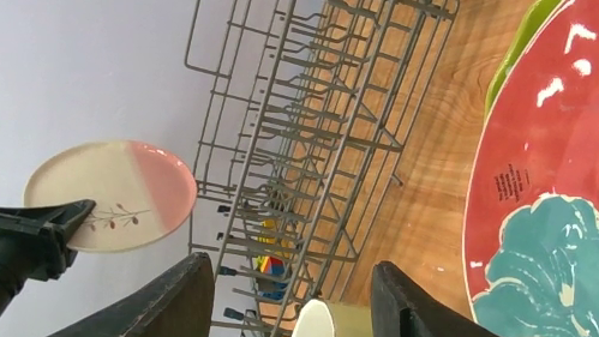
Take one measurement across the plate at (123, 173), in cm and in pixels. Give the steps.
Real size ≈ 20.7 cm
Opposite edges: (24, 196), (195, 196)
Size in the image = 195 - 24 = 171 px
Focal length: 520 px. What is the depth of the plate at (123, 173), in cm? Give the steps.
Depth = focal length · real size / size in the image = 520 · 20.7 / 171 = 62.9 cm
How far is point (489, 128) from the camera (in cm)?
28.5
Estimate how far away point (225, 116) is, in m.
0.913
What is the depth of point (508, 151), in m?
0.276
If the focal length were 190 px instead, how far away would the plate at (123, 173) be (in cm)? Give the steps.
Depth = focal length · real size / size in the image = 190 · 20.7 / 171 = 23.0 cm
